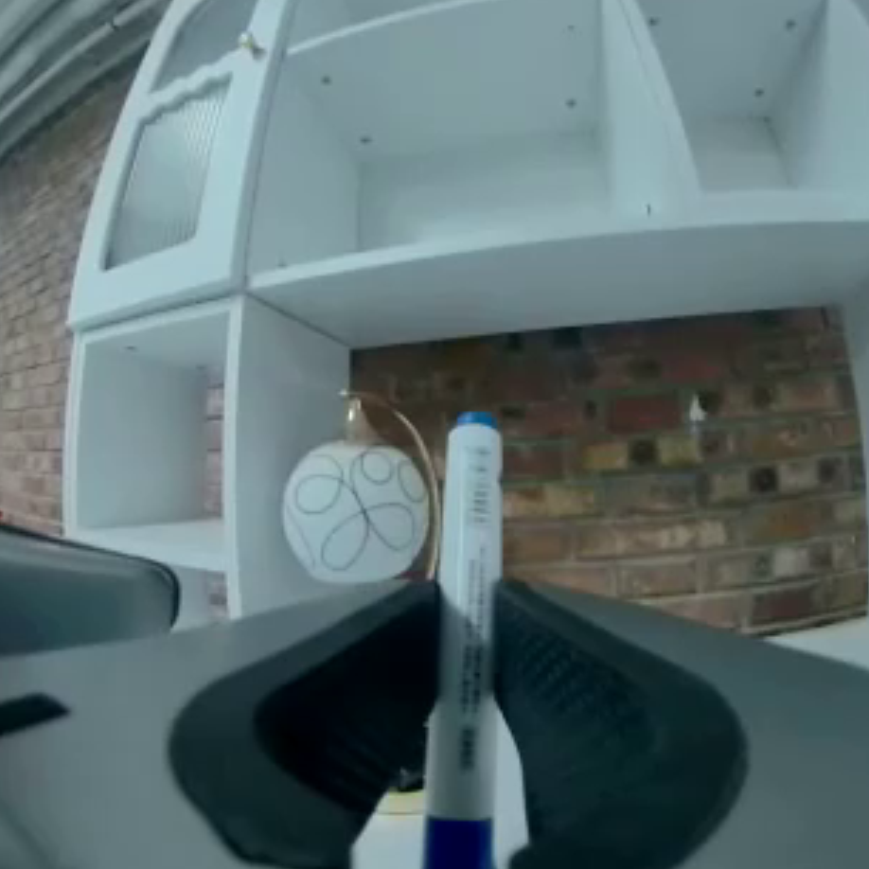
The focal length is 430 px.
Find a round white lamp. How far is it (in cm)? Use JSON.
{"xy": [362, 506], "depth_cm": 31.8}
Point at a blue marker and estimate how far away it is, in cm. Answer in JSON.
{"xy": [458, 731], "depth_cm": 9.5}
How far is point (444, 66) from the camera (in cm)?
47.8
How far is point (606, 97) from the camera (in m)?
0.465
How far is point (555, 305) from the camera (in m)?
0.469
